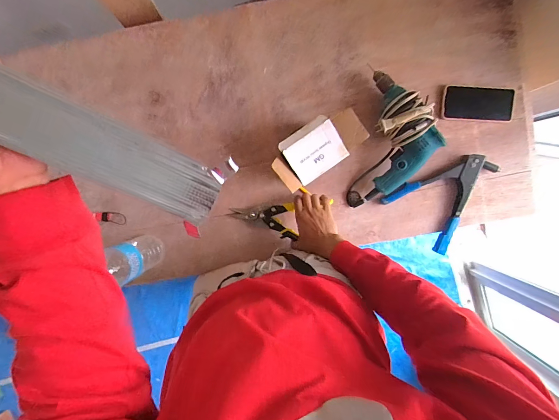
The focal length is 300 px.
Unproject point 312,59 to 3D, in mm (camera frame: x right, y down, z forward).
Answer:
(77, -355, 714)

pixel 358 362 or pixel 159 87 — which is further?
pixel 159 87

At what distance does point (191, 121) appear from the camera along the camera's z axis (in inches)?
28.47

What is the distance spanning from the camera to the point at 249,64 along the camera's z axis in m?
0.713

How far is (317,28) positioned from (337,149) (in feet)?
1.022

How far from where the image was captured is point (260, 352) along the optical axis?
1.053 feet

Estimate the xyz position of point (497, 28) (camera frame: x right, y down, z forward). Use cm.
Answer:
(50.3, -41.9, 69.8)

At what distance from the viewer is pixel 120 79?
72.5 centimetres

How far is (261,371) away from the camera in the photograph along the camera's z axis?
0.301 meters

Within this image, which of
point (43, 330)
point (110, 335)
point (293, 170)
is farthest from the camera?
point (293, 170)

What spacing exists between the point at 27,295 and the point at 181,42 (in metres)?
0.655

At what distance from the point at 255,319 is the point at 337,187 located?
0.435 meters

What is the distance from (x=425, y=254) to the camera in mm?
1508

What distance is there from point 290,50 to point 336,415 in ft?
2.348

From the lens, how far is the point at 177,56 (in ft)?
2.347

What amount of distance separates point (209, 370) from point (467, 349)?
28.1cm

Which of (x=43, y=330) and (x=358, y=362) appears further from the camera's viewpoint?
(x=358, y=362)

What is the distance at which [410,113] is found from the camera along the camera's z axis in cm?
62.1

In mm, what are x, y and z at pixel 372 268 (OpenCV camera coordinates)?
(151, 96, 492)

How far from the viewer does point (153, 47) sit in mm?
714

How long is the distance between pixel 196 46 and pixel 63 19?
0.593m

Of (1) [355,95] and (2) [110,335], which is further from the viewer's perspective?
(1) [355,95]

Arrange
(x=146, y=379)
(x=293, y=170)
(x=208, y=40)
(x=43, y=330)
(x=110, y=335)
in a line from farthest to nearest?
(x=208, y=40) → (x=293, y=170) → (x=146, y=379) → (x=110, y=335) → (x=43, y=330)
